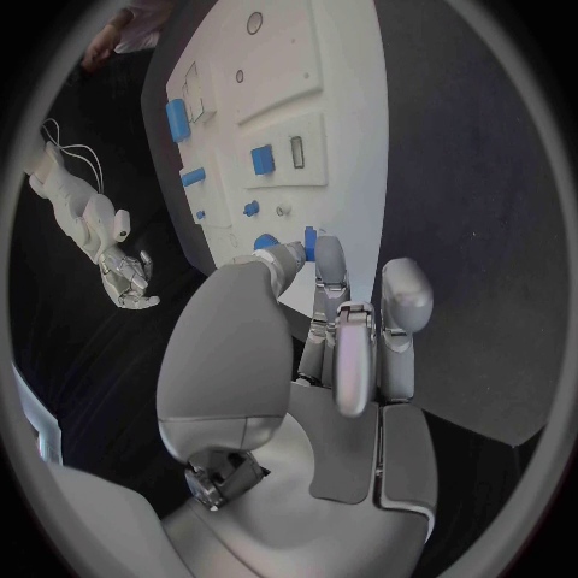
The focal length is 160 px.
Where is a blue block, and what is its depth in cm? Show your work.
Pixel: (264, 163)
Edge pixels: (261, 148), (265, 174)
Size in pixels = sqrt((265 - 261)**2 + (174 - 148)**2) = 26 px
Actual size ~ 2.2 cm
Distance from the camera = focal length * actual size / size in pixels = 160 * 2.2 / 26 = 13.5 cm
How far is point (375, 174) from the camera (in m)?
0.108
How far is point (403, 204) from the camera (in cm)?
10.7
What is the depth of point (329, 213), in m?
0.152
